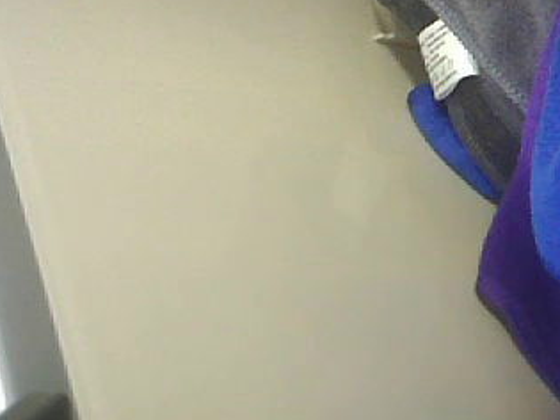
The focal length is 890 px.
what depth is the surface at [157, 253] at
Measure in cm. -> The camera is 22.7 centimetres from the surface at [157, 253].
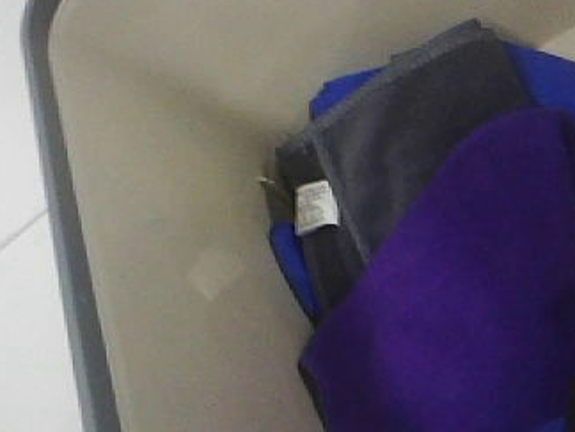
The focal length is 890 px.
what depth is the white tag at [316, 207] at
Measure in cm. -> The camera is 42.6 centimetres from the white tag at [316, 207].
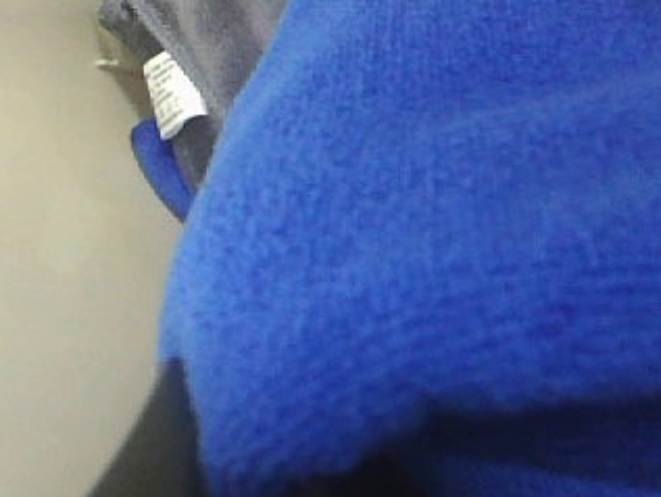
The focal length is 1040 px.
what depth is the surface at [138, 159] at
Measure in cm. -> The camera is 33.1 centimetres from the surface at [138, 159].
